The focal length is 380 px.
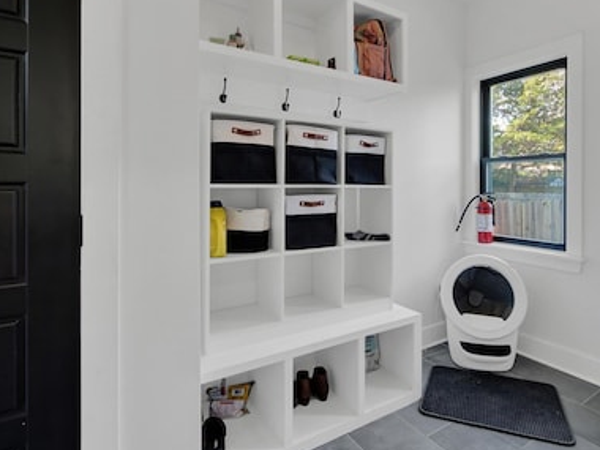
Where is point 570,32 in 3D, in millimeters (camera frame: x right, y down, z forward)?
(1828, -1297, 2200)

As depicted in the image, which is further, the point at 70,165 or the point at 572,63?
the point at 572,63

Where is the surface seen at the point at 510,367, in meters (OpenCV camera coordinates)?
(1.42, 0.94, 2.43)

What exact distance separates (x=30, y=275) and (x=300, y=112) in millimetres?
1369

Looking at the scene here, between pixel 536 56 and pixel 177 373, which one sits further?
pixel 536 56

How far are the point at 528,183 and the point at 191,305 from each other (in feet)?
8.29

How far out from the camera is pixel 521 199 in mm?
2705

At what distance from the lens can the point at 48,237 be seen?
1.26 metres

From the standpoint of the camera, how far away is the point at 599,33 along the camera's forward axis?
205cm

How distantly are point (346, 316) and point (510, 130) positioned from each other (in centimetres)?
198

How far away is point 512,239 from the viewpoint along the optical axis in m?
2.80

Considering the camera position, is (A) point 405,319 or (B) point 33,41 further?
(A) point 405,319

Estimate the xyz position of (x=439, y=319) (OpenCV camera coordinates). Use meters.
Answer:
(1.13, 0.74, 2.95)

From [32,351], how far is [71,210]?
425 millimetres

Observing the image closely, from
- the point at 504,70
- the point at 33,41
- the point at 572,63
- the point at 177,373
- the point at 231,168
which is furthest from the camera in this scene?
the point at 504,70

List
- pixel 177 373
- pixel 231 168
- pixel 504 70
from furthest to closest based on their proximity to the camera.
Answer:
pixel 504 70, pixel 231 168, pixel 177 373

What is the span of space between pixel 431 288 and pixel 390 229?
0.92 meters

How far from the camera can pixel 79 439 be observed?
1358 mm

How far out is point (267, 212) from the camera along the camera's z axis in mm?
1975

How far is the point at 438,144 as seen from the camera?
2.83 metres

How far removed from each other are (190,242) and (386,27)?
1779 millimetres

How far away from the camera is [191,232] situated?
1398 millimetres

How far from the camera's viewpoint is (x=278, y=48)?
180 cm
